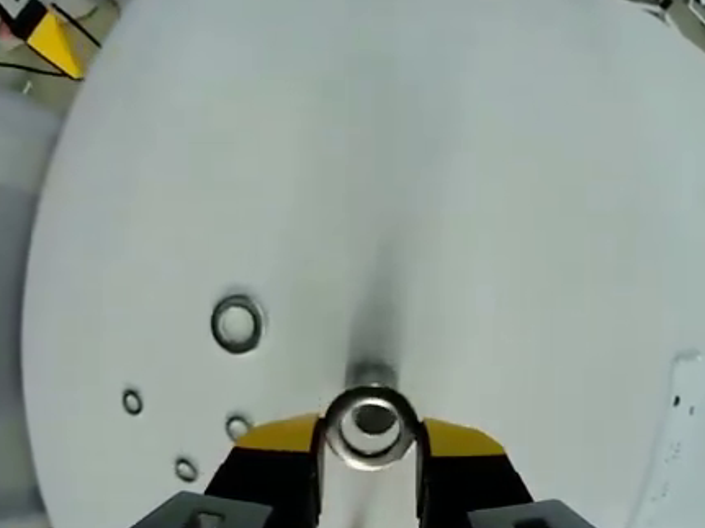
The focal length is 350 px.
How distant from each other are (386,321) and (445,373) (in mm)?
47

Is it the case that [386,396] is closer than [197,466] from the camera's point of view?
Yes

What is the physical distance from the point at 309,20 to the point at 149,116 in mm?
147

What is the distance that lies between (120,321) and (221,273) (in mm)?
87

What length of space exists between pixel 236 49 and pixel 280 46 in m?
0.037

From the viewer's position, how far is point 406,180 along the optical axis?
0.679 ft

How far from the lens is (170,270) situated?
20.2 cm

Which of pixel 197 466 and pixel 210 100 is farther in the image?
pixel 210 100

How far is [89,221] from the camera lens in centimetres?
21.0

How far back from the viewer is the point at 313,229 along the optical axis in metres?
0.204

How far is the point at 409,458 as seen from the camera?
0.183 m

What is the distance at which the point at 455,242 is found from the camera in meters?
0.201

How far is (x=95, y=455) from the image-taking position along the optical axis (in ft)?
0.605

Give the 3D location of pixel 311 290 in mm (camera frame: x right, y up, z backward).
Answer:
(-23, -15, -199)

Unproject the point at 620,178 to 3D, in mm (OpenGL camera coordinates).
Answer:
(208, 68, -206)

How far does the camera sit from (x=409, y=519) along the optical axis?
0.580 feet

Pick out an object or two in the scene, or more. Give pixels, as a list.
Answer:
- large washer (342, 425)

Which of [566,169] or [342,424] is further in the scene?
[566,169]
